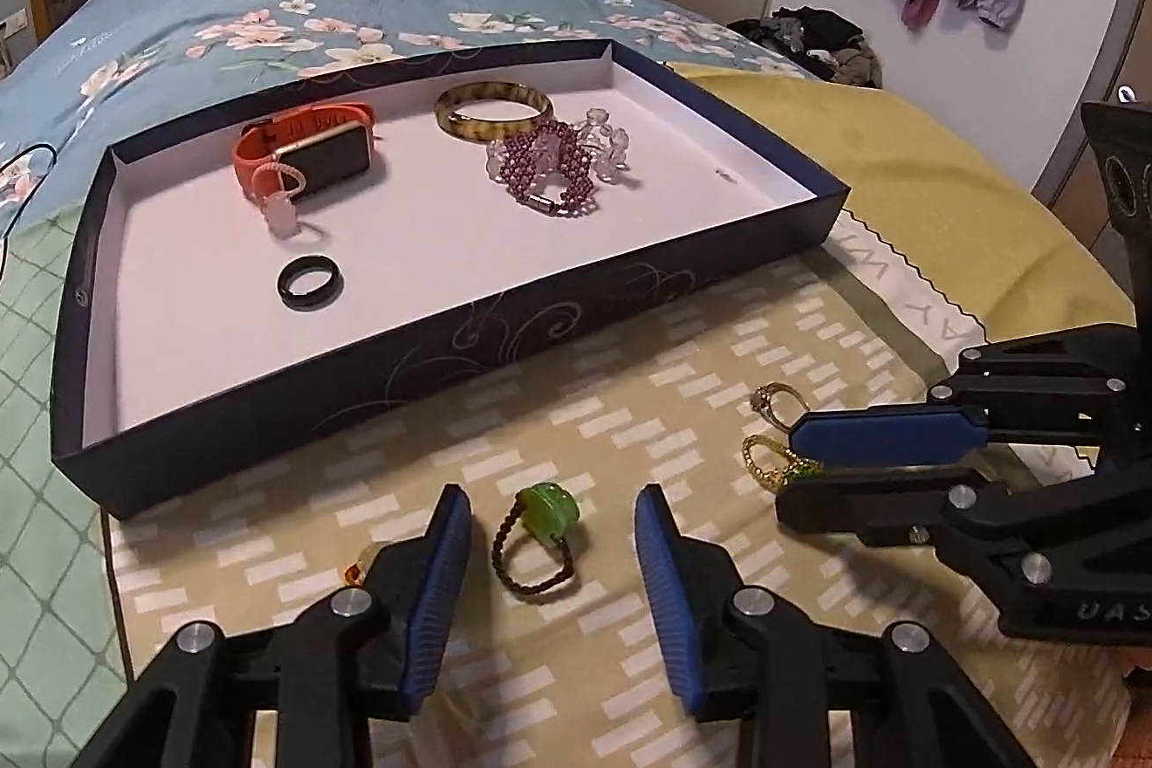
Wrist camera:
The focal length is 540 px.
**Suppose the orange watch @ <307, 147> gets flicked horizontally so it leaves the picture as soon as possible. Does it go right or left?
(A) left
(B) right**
A

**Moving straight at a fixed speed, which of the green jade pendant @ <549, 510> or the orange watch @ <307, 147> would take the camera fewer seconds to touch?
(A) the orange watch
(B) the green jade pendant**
B

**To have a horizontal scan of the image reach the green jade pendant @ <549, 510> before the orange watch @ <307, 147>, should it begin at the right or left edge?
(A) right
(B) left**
A

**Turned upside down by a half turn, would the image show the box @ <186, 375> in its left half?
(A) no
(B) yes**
A

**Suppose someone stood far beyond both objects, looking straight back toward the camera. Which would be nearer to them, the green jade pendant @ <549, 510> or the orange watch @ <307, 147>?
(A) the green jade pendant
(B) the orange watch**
B

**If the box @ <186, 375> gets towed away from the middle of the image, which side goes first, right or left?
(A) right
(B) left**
B

